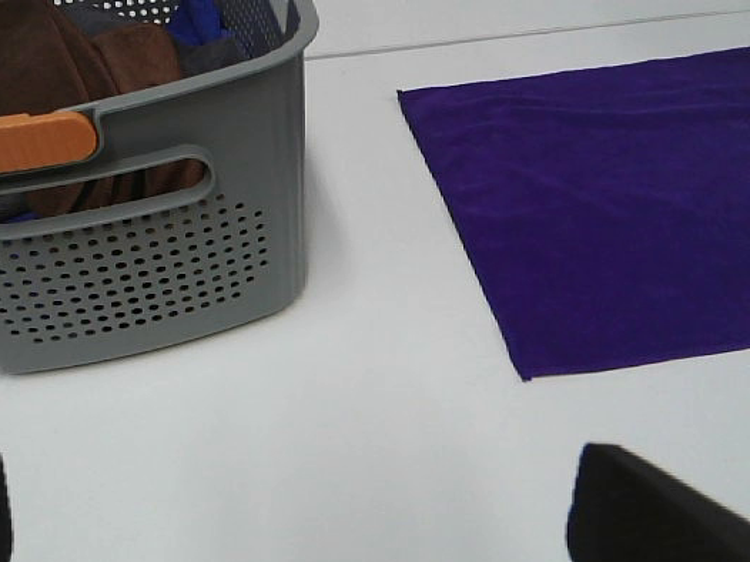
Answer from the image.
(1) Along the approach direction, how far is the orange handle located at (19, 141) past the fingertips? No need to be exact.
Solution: ~8 in
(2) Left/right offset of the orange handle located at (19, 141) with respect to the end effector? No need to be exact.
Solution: left by 5 in
